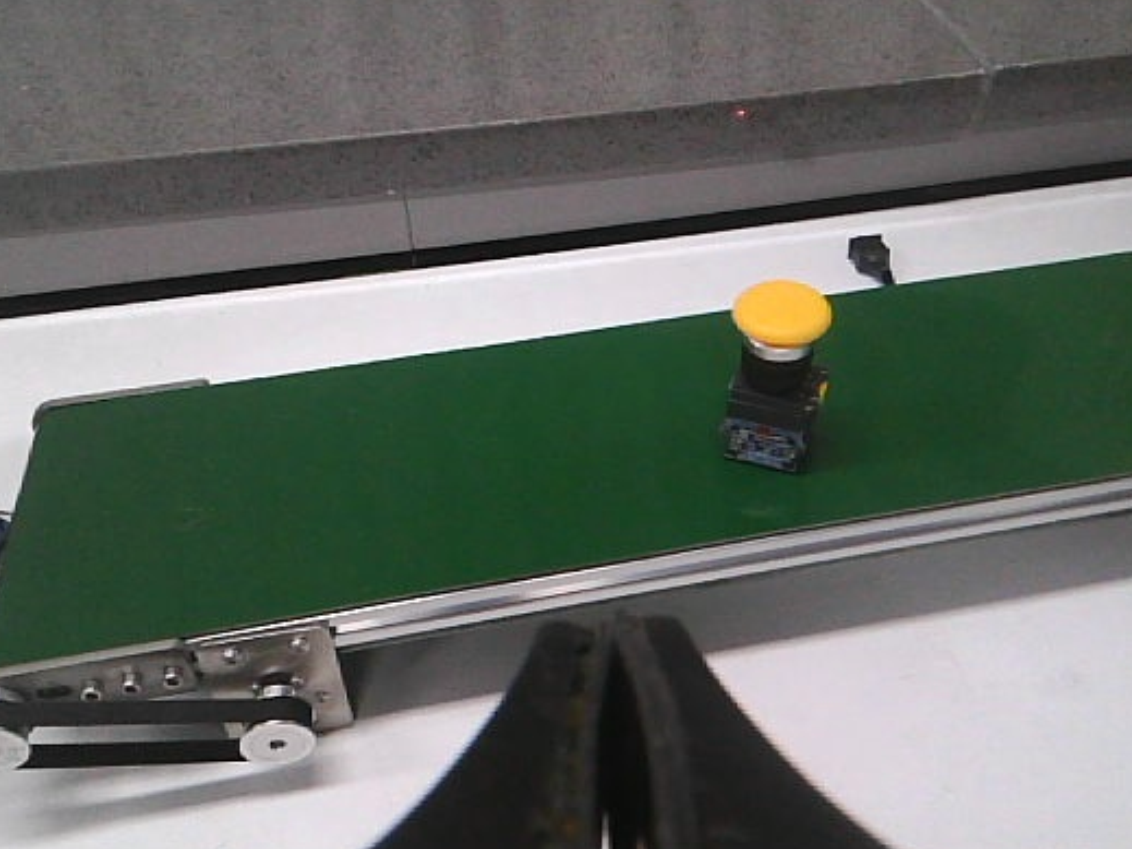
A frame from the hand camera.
> I need the width of the yellow button at (784,313).
Options: 19 millimetres | 38 millimetres
38 millimetres
